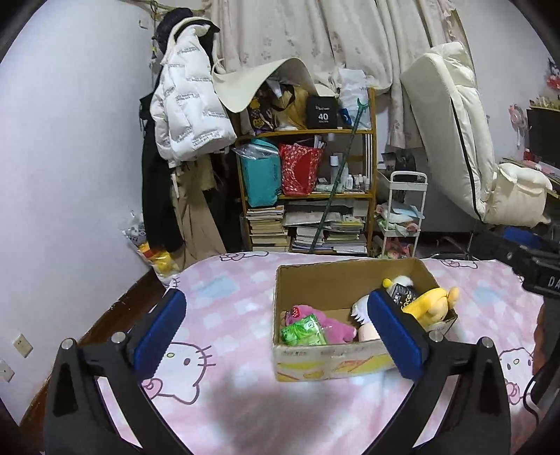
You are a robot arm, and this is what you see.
depth at the surface at (224, 328) (cm) = 35.3
the surface at (286, 136) range from camera (cm) = 100.6
the surface at (237, 253) to the surface at (224, 328) straight line (cm) = 28.8
measured distance the surface at (360, 181) to the surface at (202, 384) (cm) = 111.3
